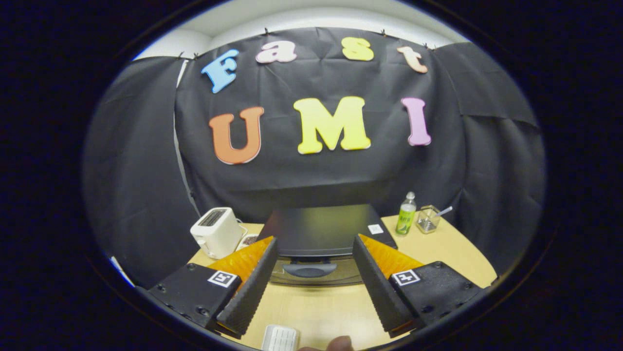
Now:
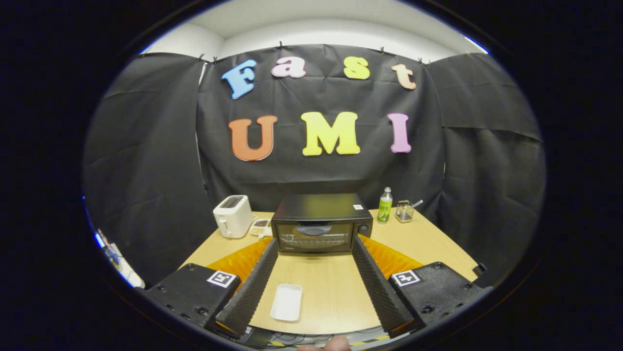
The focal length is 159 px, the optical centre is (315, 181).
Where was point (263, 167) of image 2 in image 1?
[251, 171]
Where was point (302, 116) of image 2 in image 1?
[295, 104]
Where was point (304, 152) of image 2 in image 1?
[301, 149]
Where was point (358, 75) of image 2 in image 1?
[361, 56]
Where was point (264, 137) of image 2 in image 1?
[250, 134]
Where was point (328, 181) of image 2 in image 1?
[332, 184]
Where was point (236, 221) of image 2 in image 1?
[217, 242]
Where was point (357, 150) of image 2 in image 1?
[367, 143]
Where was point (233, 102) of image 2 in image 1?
[213, 96]
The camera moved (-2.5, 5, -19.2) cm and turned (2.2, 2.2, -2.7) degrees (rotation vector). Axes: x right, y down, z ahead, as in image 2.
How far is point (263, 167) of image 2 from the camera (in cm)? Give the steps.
In image 1: (251, 171)
Lens distortion: small
With the camera's turn undone = (251, 171) rotated by (-2.2, -2.2, 2.7) degrees = (244, 174)
Parallax in x = 244 - 263 = -19 px
Pixels from centre = 244 - 315 = -71 px
Depth = (focal length * move right - pixels from centre * move ahead) / parallax = (159 * (-2.5) - (-71) * (-19.2)) / (-19) = (-397.5 - 1363.2) / (-19) = -1760.7 / (-19) = 92.7 cm
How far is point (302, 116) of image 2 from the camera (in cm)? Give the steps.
In image 1: (295, 104)
Lens distortion: too large to triangulate
Estimated depth ≈ 88.0 cm
